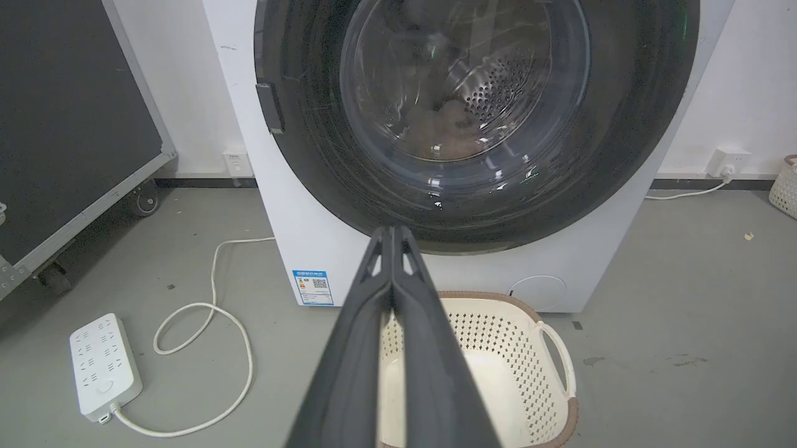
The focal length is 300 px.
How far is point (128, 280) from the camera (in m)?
0.80
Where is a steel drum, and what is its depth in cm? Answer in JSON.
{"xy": [491, 93], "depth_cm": 42.2}
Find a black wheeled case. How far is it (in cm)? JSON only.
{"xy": [62, 125], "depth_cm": 69.5}
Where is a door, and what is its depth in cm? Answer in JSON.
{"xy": [324, 175], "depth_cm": 43.9}
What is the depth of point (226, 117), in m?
1.01
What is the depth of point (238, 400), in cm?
54.5
